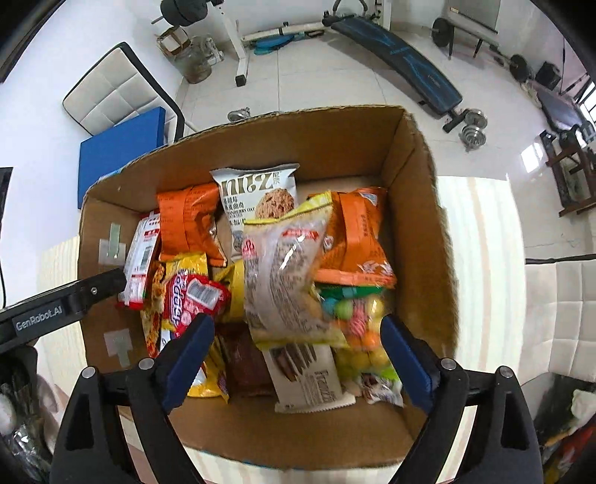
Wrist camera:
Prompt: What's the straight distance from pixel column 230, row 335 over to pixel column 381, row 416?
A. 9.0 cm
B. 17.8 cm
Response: B. 17.8 cm

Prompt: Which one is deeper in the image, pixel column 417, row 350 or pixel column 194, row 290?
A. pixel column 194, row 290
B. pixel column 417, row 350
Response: A. pixel column 194, row 290

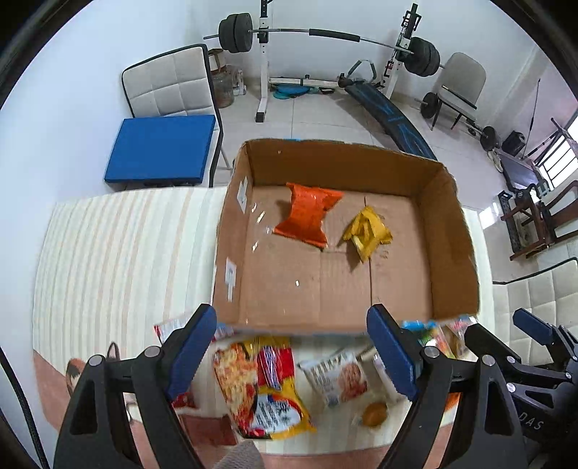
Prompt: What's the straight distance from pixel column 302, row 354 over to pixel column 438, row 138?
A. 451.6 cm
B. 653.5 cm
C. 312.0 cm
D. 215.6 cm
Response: D. 215.6 cm

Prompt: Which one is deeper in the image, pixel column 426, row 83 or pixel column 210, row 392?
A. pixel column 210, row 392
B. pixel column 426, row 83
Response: B. pixel column 426, row 83

